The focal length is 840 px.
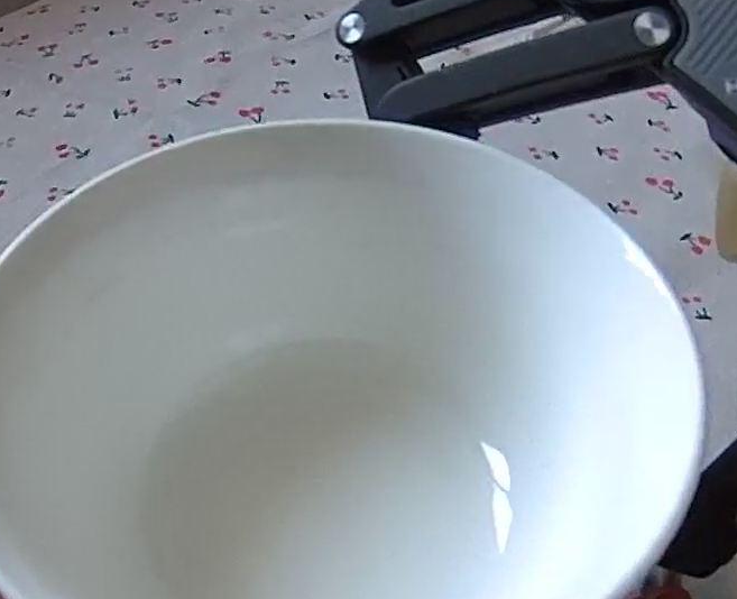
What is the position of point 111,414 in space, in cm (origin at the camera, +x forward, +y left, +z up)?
(13.6, 4.3, -1.9)

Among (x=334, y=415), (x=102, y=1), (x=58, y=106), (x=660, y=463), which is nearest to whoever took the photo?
(x=660, y=463)

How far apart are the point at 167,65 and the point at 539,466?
353 mm

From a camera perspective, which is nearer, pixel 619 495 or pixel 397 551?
pixel 619 495

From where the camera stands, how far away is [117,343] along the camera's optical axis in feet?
0.454

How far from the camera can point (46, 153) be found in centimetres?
36.0

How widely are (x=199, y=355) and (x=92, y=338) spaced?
0.021 metres

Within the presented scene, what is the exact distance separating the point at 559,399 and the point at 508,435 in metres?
0.012

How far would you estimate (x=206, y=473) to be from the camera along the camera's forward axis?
0.144 meters

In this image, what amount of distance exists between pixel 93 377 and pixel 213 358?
24mm

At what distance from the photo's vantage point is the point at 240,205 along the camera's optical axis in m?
0.150

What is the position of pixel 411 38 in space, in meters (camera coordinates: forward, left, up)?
(0.181, -0.010, 0.059)

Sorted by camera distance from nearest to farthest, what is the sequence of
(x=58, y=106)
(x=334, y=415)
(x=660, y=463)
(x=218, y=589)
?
(x=660, y=463) → (x=218, y=589) → (x=334, y=415) → (x=58, y=106)

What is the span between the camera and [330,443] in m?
0.149

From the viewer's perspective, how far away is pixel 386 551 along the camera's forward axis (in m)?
0.136

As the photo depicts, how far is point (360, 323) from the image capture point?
15.4cm

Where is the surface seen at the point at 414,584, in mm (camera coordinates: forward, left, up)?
(132, -8, -47)

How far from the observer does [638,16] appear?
147 millimetres

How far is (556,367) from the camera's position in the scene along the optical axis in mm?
136

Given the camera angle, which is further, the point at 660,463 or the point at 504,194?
the point at 504,194

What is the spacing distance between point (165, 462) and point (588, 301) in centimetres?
7.7

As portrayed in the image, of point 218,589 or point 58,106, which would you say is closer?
point 218,589

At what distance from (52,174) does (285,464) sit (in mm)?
250
